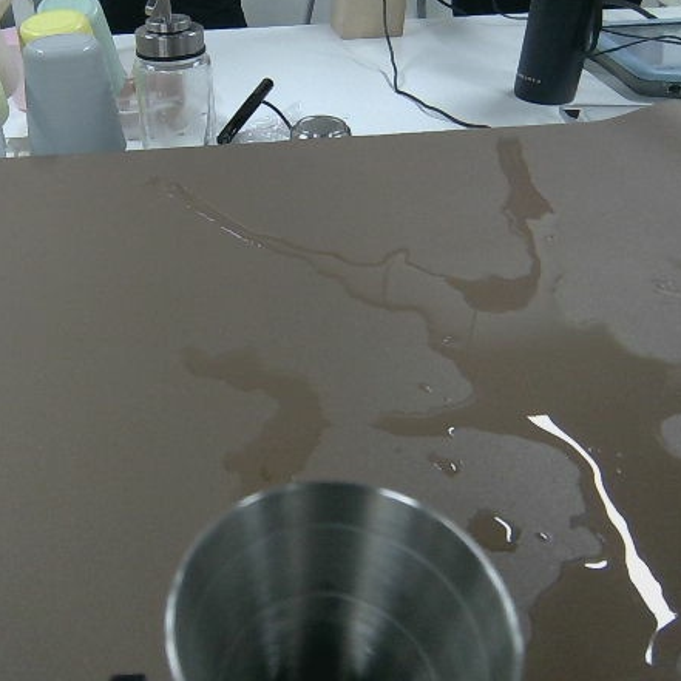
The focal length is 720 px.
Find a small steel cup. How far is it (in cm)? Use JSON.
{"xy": [325, 581], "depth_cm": 18.8}
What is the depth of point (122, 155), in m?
0.496
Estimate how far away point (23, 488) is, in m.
0.264
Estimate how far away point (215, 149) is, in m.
0.503
